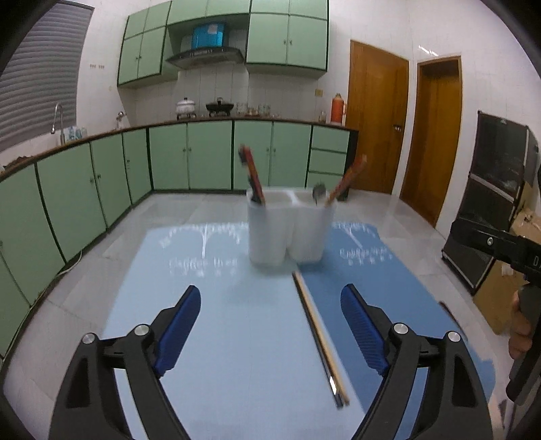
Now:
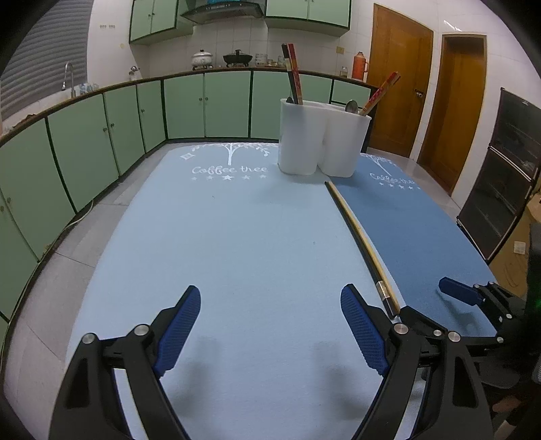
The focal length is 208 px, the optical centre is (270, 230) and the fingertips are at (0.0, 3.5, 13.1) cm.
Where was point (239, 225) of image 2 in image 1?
[211, 330]
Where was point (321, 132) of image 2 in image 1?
[286, 227]
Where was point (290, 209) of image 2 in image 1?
[256, 310]
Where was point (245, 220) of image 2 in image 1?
[216, 326]
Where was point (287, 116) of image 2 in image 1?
[253, 216]
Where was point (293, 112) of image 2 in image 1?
[258, 213]
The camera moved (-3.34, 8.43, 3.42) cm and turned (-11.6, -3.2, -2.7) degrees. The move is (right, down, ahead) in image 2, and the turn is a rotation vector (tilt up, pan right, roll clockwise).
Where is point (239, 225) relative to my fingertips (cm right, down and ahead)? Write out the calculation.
In image 1: (211, 330)
Lens distortion: too large to triangulate
Depth ≈ 23.8 cm
Right of the camera = (x − centre x) × depth ÷ focal length = (239 − 270) × 23.8 ÷ 208 = -3.5 cm
Down from the camera = (y − centre y) × depth ÷ focal length = (225 − 230) × 23.8 ÷ 208 = -0.6 cm
Offset = (right, down, depth) − fingertips = (-3.5, -0.6, 23.8) − (0.0, 3.5, 13.1) = (-3.5, -4.1, 10.7) cm
Between the fingers? no
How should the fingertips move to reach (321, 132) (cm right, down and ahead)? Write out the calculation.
In image 1: (286, 227)
Lens distortion: too large to triangulate
Depth ≈ 29.6 cm
Right of the camera ≈ 8.0 cm
Down from the camera ≈ -15.5 cm
Offset = (right, down, depth) − fingertips = (8.0, -15.5, 29.6) − (0.0, 3.5, 13.1) = (8.0, -19.0, 16.5) cm
Between the fingers? no
